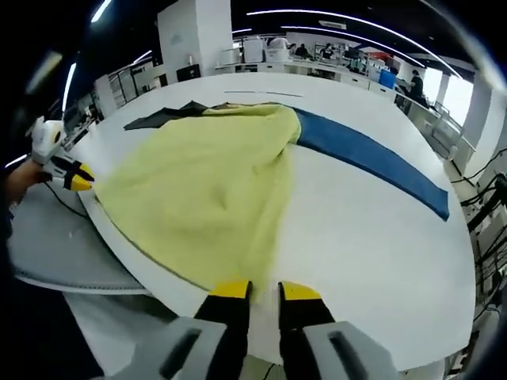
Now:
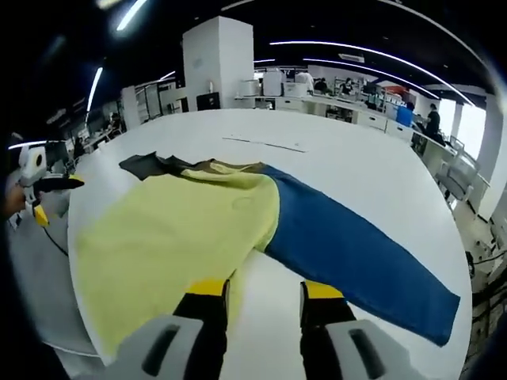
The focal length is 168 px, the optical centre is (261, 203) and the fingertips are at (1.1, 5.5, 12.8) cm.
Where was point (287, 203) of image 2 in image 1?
[303, 120]
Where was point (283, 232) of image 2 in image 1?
[307, 134]
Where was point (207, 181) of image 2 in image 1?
[230, 114]
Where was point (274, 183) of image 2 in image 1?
[289, 108]
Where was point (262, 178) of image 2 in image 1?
[278, 106]
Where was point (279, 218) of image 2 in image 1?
[301, 127]
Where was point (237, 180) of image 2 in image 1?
[257, 110]
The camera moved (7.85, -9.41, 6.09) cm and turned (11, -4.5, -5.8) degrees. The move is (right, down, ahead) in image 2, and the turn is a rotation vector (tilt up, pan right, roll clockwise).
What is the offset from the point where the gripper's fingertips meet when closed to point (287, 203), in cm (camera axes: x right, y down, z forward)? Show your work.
Same point in image 1: (303, 120)
Lens distortion: too large to triangulate
Depth ≈ 24.4 cm
Right of the camera = (x − centre x) × depth / focal length = (287 − 261) × 24.4 / 168 = 3.8 cm
Down from the camera = (y − centre y) × depth / focal length = (203 − 203) × 24.4 / 168 = 0.0 cm
From the fingertips = (right, down, depth) − fingertips = (3.8, 0.0, 24.4) − (1.1, 5.5, 12.8) = (2.7, -5.5, 11.6) cm
Between the fingers? no
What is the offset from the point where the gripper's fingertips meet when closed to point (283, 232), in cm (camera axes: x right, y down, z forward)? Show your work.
Same point in image 1: (307, 134)
Lens distortion: too large to triangulate
Depth ≈ 20.6 cm
Right of the camera = (x − centre x) × depth / focal length = (283 − 261) × 20.6 / 168 = 2.7 cm
Down from the camera = (y − centre y) × depth / focal length = (232 − 203) × 20.6 / 168 = 3.6 cm
From the fingertips = (right, down, depth) − fingertips = (2.7, 3.6, 20.6) − (1.1, 5.5, 12.8) = (1.6, -1.9, 7.8) cm
Between the fingers? no
